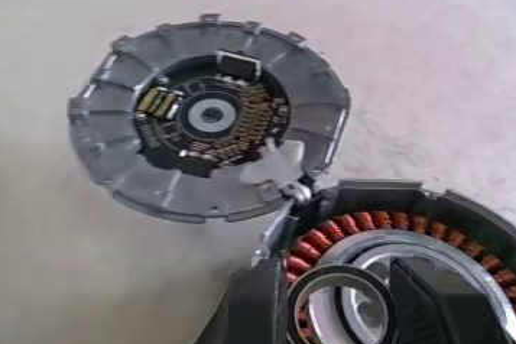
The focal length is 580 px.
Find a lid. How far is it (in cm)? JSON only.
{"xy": [205, 119], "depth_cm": 19.1}
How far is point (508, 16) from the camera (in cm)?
32.8
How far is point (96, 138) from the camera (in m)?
0.180
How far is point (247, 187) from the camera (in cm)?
17.1
